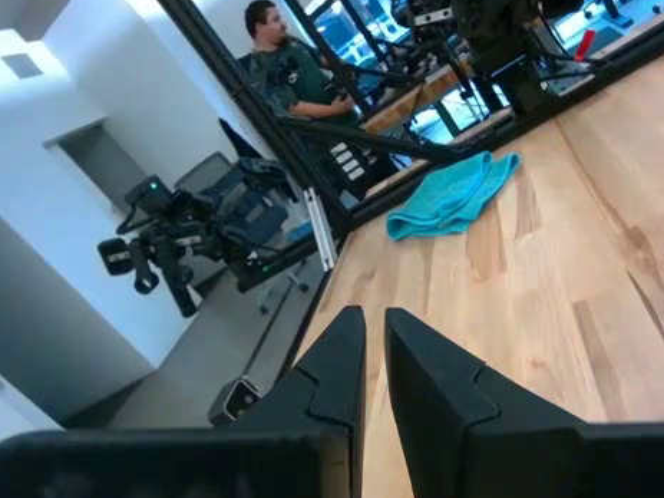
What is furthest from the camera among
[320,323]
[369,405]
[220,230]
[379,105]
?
[379,105]

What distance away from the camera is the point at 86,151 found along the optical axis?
450.4 centimetres

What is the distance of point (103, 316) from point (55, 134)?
168.4 centimetres

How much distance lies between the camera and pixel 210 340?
3635 millimetres

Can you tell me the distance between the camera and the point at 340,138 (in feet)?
2.49

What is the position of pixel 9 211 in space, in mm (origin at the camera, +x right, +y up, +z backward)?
(-2351, 271, -3428)

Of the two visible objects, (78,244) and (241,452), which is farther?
(78,244)

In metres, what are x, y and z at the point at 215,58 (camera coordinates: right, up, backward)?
(-0.185, 0.304, -0.747)

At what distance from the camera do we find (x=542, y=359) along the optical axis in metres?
0.32

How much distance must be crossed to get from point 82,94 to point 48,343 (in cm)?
236.1

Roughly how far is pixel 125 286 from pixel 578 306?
4.06 metres

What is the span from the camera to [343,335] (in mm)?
88

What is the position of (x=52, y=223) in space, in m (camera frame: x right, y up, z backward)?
(-2.173, 0.200, -3.657)

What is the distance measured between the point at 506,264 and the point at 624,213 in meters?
0.11

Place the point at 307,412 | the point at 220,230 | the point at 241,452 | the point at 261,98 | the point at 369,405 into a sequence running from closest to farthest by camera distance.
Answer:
1. the point at 241,452
2. the point at 307,412
3. the point at 369,405
4. the point at 261,98
5. the point at 220,230

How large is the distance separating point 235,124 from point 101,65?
4.376ft

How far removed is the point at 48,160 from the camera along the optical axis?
12.713 ft

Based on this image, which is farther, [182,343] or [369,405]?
[182,343]

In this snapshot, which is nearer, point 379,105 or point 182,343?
point 379,105

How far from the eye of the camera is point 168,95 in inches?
170.32

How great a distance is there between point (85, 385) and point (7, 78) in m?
2.64

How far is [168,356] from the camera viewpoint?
154.88 inches

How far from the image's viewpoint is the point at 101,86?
4.42 m
